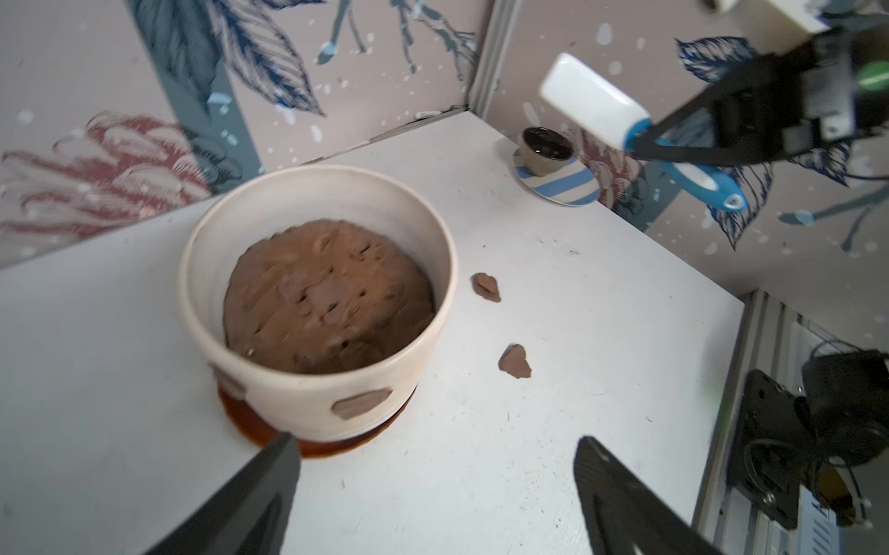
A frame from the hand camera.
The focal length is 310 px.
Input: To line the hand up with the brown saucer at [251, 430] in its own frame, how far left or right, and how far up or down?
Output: left by 6.8 inches, down by 6.5 inches
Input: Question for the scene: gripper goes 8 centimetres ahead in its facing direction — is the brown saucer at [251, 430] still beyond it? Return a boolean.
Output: true
